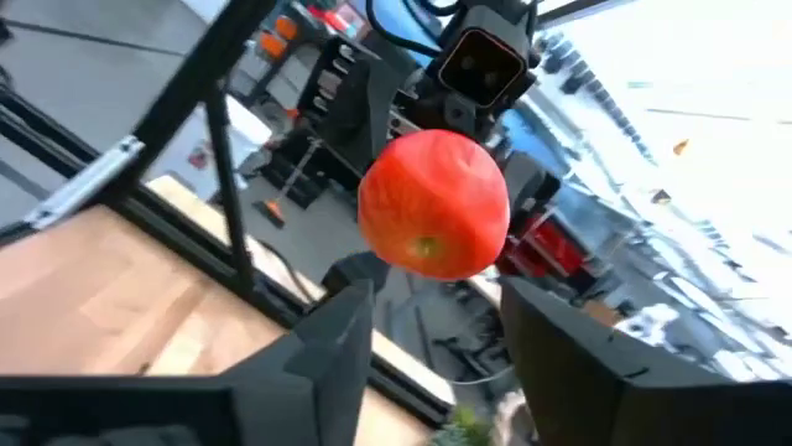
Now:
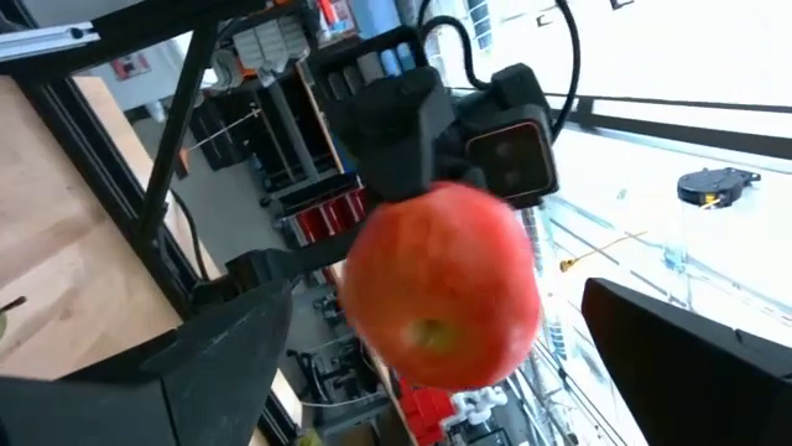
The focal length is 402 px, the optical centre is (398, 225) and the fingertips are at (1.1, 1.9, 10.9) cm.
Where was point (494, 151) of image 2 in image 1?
[462, 68]
